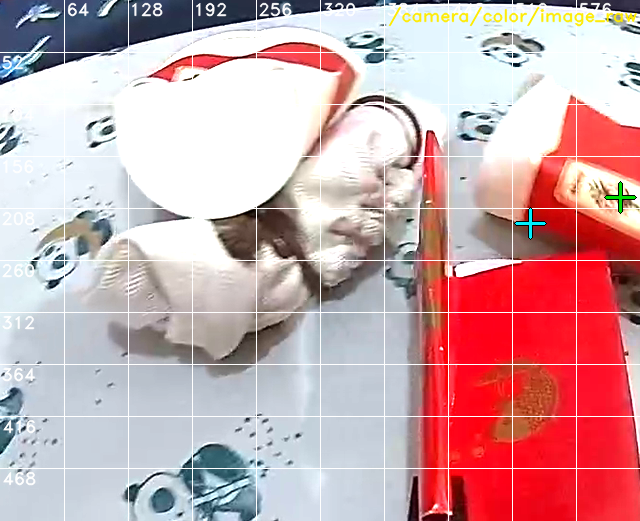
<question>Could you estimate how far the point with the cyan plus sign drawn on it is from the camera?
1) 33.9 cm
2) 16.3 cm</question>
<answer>2) 16.3 cm</answer>
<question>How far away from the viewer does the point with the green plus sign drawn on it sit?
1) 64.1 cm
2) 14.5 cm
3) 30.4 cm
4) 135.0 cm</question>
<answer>2) 14.5 cm</answer>
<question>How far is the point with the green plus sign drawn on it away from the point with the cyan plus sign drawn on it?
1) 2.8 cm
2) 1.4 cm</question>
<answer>1) 2.8 cm</answer>
